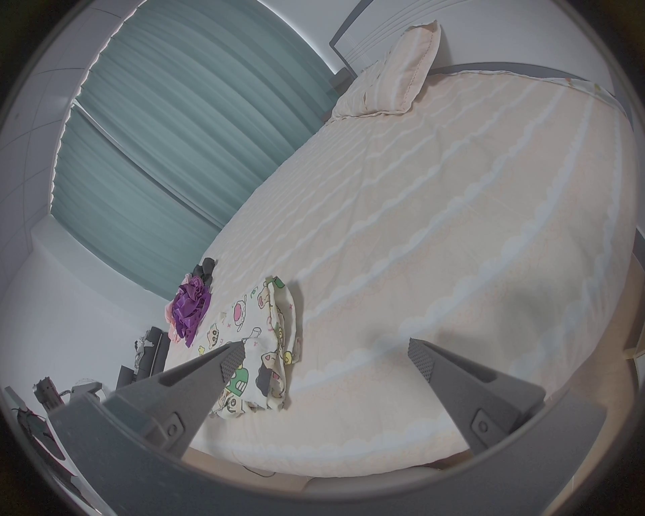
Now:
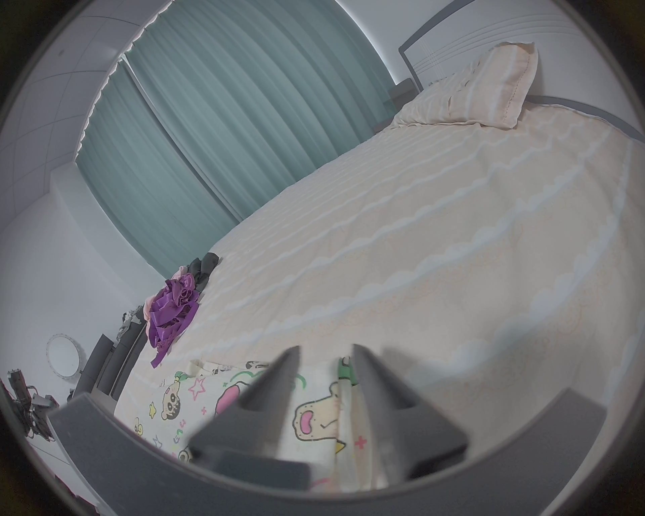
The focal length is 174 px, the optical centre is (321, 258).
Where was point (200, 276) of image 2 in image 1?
[204, 277]
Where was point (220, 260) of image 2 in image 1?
[216, 261]
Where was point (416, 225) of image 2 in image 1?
[320, 207]
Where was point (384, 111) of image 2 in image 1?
[328, 100]
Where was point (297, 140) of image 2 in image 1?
[255, 144]
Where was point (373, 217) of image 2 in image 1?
[304, 206]
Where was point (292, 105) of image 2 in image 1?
[244, 114]
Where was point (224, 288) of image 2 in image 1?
[228, 275]
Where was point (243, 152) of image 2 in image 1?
[210, 165]
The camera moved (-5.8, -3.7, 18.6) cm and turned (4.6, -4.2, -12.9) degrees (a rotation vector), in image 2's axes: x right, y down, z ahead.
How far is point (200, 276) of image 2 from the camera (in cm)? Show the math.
Match in image 1: (204, 277)
Lens distortion: too large to triangulate
Estimated depth: about 54.7 cm
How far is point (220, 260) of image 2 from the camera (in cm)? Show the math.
Match in image 1: (216, 261)
Lens distortion: too large to triangulate
Estimated depth: about 66.3 cm
